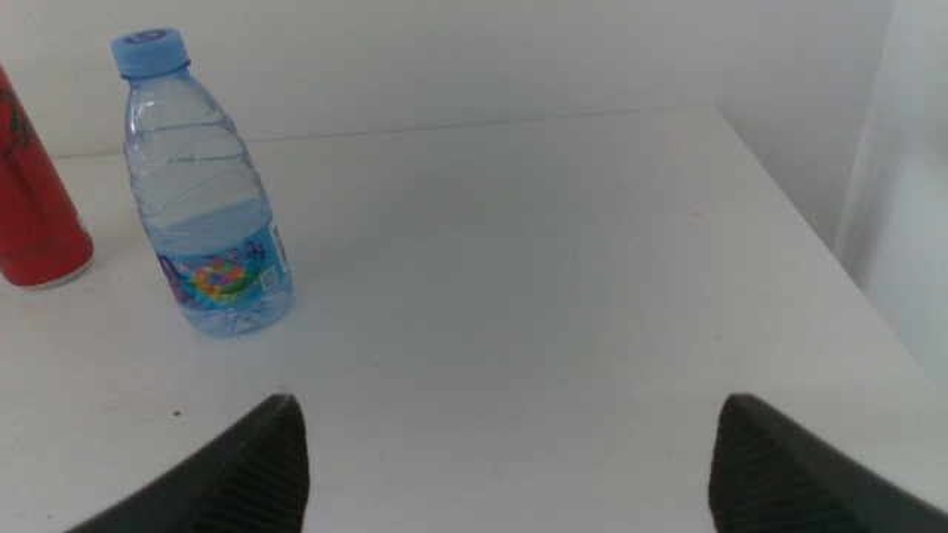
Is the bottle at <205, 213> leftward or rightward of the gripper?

left

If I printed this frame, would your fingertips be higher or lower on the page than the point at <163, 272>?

lower

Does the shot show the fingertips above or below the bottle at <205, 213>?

below

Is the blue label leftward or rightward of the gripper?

left

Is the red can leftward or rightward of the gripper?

left

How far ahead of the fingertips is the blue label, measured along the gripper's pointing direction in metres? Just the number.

0.231

